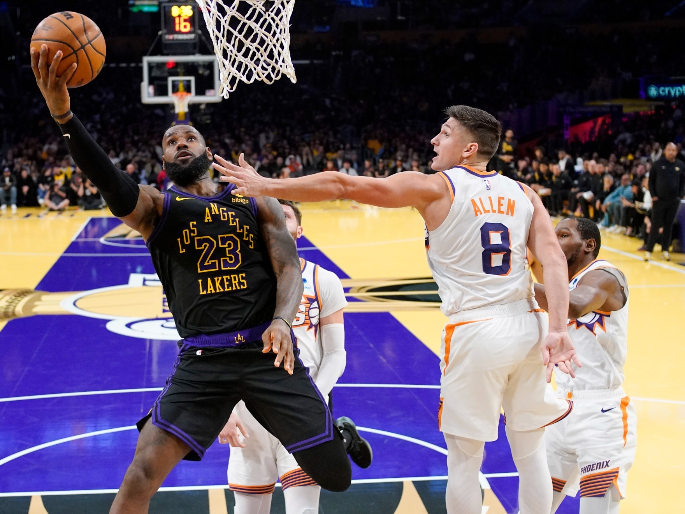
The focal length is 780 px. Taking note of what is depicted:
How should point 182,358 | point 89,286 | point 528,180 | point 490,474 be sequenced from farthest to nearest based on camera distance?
point 528,180
point 89,286
point 490,474
point 182,358

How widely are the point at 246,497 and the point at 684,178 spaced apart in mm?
11308

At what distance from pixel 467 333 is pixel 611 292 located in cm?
84

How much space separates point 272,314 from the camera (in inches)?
148

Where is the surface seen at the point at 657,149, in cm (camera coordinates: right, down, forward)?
(943, -322, 2332)

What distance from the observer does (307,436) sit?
3.49m

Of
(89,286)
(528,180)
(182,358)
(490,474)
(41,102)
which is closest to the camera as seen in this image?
(182,358)

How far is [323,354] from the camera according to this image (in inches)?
163

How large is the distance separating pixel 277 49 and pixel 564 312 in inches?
111

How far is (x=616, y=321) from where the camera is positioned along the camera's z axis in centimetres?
405

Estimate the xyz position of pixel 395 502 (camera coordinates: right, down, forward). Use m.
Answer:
(0.32, 1.49, 4.73)

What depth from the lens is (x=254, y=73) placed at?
5.10m

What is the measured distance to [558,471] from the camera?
4.15 m

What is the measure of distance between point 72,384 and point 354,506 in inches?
136

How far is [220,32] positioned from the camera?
537 centimetres

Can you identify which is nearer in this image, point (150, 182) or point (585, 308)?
point (585, 308)

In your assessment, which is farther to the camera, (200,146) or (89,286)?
(89,286)

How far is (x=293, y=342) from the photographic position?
381 centimetres

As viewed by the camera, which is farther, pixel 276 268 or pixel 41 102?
pixel 41 102

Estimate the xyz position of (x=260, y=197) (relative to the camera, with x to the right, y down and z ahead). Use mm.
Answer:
(-411, -299, 3900)

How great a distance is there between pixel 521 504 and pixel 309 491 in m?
1.05

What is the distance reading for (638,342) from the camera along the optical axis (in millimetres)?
8422

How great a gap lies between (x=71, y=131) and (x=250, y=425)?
166 cm
